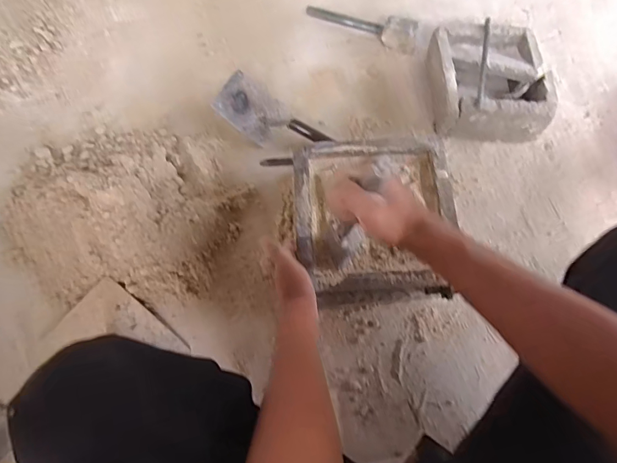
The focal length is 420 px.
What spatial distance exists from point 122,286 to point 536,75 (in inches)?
32.43

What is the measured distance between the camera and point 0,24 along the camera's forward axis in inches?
36.48

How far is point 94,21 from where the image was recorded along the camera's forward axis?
987 millimetres

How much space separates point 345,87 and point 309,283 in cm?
52.1

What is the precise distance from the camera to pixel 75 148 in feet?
2.752

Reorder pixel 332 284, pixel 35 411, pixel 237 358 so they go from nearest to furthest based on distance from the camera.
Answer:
pixel 35 411
pixel 332 284
pixel 237 358

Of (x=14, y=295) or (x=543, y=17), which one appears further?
(x=543, y=17)

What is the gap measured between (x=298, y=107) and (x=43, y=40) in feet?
1.991

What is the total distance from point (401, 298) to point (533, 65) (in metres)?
0.496

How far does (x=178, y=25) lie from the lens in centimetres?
99.3

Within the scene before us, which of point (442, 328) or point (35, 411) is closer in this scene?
point (35, 411)

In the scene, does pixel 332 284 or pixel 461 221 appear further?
pixel 461 221

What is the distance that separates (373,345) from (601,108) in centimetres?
66.6

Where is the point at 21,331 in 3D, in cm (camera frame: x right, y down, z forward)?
(-49.0, 17.1, 71.9)

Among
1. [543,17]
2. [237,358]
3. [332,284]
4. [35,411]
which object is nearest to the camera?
[35,411]

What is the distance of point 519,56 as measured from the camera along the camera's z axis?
80.9 cm

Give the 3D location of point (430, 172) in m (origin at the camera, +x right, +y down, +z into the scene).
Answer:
(0.195, -0.095, 0.675)

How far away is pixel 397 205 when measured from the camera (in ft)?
1.278

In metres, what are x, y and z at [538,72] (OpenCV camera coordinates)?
(0.420, -0.290, 0.770)

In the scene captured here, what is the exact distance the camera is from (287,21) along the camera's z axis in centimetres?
95.3

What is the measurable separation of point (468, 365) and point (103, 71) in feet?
3.133

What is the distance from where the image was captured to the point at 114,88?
916 mm

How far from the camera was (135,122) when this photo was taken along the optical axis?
870 millimetres
